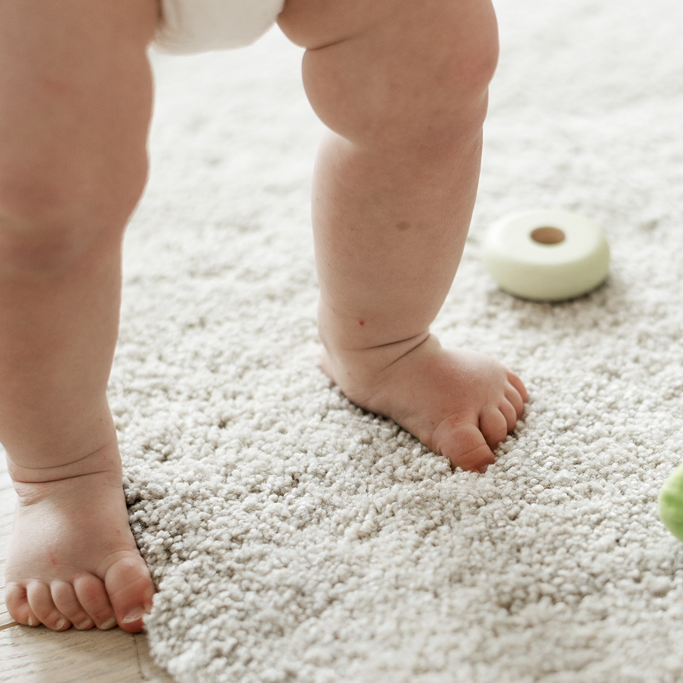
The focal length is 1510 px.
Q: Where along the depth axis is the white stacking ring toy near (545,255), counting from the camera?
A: 87 centimetres.
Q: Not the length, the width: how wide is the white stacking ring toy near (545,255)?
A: 7 centimetres.
